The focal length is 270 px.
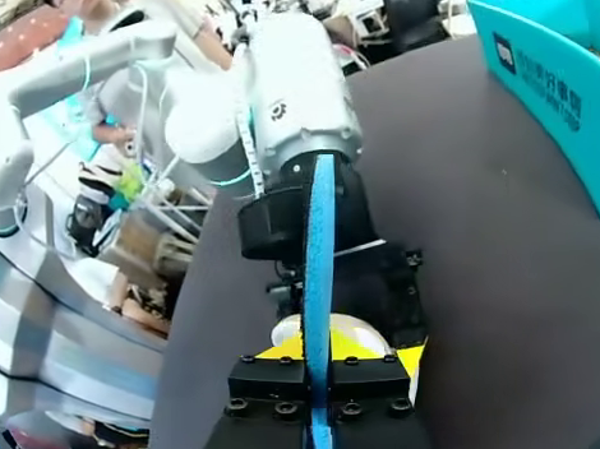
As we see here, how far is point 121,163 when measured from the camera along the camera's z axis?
170.2 centimetres

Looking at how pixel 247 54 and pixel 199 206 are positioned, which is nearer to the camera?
pixel 247 54

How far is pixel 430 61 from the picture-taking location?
0.457 meters

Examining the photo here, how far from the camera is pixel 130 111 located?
1.918ft

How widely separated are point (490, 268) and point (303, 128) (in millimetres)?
203

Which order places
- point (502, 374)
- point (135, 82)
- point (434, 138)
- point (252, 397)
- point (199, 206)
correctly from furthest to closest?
point (199, 206)
point (135, 82)
point (434, 138)
point (502, 374)
point (252, 397)

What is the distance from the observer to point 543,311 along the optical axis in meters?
0.143

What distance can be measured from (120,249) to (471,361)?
6.706ft

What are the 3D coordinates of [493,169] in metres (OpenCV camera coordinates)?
(0.219, -0.066, 0.244)

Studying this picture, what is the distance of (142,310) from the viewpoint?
136.9 centimetres

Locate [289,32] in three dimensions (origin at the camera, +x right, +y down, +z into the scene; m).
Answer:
(-0.015, -0.199, 0.228)

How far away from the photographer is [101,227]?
1.781m

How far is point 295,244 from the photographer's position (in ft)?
0.529

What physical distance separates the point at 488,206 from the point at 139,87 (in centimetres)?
66.9

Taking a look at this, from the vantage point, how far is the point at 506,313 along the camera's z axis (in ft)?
0.543

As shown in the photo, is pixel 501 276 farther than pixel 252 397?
Yes

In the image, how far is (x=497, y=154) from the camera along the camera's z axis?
250mm

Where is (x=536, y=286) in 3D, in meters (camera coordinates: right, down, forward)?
(0.199, 0.052, 0.157)

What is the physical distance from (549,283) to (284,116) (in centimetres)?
26.8

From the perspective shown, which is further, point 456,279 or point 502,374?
point 456,279

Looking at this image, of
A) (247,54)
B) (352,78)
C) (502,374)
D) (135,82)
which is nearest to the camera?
(502,374)

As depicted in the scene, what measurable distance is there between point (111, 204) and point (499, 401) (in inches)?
90.52

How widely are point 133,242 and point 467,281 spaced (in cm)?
204.8
